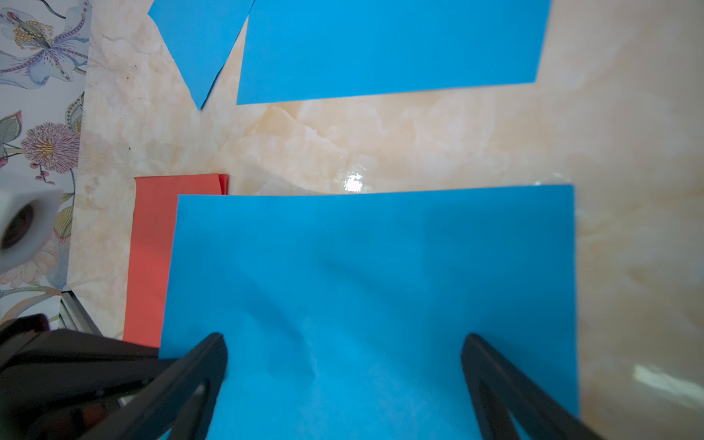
Image-frame vertical shift to point the jaws at the blue sheet at (199,26) = up
sideways move to the blue sheet at (199,26) (cm) = left by 14
range to the blue paper at (321,48) from gripper tips (cm) = 15
fingertip approach distance the red paper at (157,190) (cm) = 18
the blue sheet at (199,26) ahead of fingertips along the gripper's axis (cm) = 22
